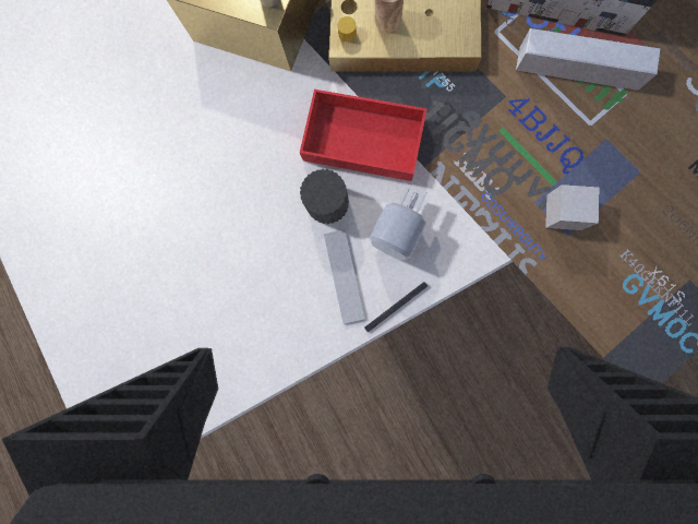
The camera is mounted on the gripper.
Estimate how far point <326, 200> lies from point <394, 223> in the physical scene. 2.0 inches
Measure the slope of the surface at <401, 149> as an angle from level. 0°
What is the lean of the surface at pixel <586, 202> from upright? 90°
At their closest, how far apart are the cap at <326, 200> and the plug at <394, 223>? 1.0 inches
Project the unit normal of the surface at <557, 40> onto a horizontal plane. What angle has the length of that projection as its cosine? 90°
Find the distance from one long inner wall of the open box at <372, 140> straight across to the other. 1.9 inches
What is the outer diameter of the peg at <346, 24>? 0.5 inches
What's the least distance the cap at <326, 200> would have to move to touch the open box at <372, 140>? 0.5 inches
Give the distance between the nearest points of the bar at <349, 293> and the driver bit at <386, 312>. 0.2 inches
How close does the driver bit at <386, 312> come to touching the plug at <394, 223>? 0.8 inches
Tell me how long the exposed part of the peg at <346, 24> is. 0.4 inches
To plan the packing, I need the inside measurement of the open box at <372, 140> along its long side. 3.2 inches
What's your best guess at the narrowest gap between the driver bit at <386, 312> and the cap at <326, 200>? 3.0 inches
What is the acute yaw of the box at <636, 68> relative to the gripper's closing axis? 12°
